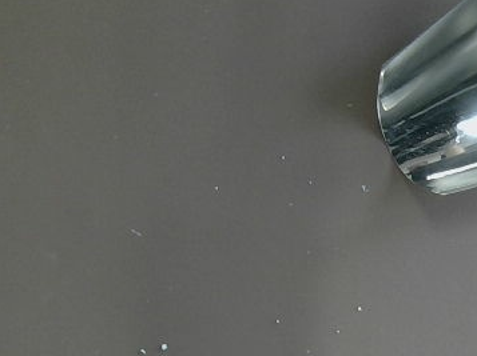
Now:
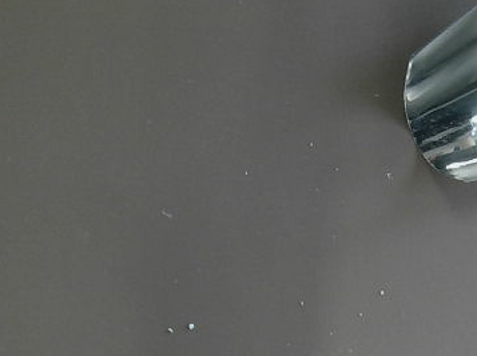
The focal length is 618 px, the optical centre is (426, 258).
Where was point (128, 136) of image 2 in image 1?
[94, 152]
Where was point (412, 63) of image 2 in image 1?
[384, 71]
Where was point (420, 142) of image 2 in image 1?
[396, 153]
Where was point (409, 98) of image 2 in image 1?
[385, 107]
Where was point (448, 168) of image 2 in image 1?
[426, 180]
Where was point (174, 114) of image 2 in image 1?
[141, 128]
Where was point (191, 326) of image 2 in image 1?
[164, 346]
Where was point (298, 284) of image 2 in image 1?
[273, 301]
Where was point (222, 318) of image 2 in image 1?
[195, 337]
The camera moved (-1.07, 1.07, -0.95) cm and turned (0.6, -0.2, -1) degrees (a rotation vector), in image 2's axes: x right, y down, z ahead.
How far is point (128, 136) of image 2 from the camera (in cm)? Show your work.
In image 1: (94, 152)
Lens distortion: small
Corrected for the turn = (94, 152) rotated by (-0.6, 0.2, 1) degrees = (99, 153)
Shift in x = 99 - 128 = -29 px
Pixels from centre = 99 - 426 = -327 px
Depth = (focal length * move right - pixels from centre * move ahead) / shift = (618 * (-1.07) - (-327) * (-0.95)) / (-29) = (-661.26 - 310.65) / (-29) = -971.91 / (-29) = 33.5 cm
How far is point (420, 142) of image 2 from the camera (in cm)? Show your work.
In image 1: (396, 153)
Lens distortion: small
Corrected for the turn = (396, 153) rotated by (-0.6, 0.2, 1) degrees = (400, 159)
Shift in x = 400 - 420 = -20 px
Pixels from centre = 400 - 426 = -26 px
Depth = (focal length * move right - pixels from centre * move ahead) / shift = (618 * (-1.07) - (-26) * (-0.95)) / (-20) = (-661.26 - 24.7) / (-20) = -685.96 / (-20) = 34.3 cm
